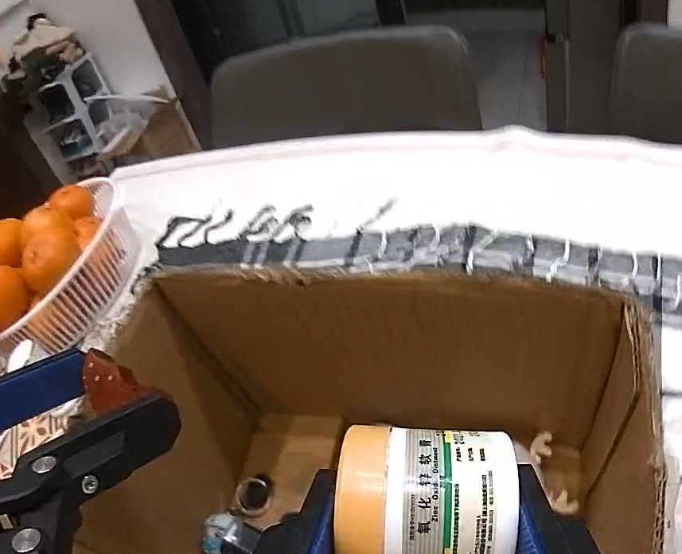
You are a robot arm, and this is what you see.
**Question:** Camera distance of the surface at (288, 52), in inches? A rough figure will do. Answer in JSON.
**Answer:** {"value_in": 23}

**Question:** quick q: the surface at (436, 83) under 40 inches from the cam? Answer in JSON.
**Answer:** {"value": true}

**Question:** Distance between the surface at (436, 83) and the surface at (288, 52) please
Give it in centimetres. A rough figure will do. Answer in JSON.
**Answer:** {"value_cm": 20}

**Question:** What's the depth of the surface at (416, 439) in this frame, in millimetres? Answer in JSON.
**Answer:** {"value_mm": 101}

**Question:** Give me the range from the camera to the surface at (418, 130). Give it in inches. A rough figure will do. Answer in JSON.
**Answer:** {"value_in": 22}

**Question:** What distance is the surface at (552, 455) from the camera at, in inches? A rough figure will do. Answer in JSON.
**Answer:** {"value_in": 10}

